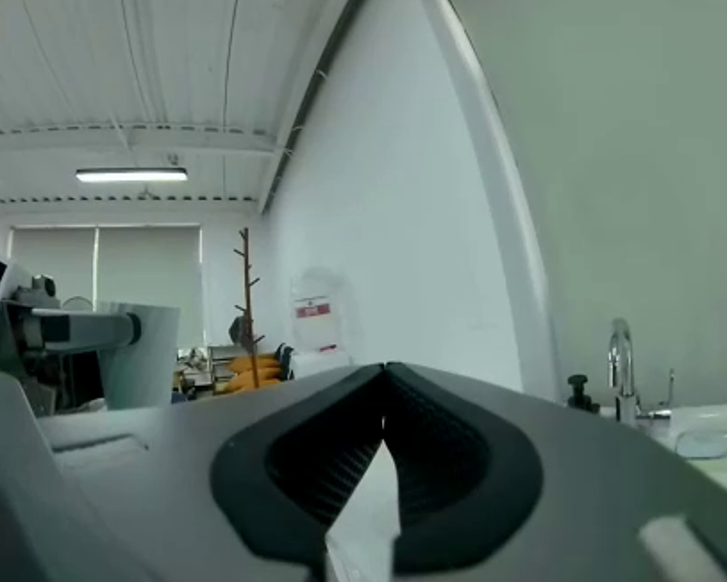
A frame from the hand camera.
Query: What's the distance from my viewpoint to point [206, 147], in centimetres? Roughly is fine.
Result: The camera is 249 cm from point [206, 147].
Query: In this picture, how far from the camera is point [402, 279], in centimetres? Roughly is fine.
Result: Roughly 122 cm.
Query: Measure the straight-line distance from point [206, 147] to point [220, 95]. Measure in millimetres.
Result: approx 691 mm
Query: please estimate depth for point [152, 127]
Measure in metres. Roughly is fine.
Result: Point [152, 127] sits about 2.18 m away.
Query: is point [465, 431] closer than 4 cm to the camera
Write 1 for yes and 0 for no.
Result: 0
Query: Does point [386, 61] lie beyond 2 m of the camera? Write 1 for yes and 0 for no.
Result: 0
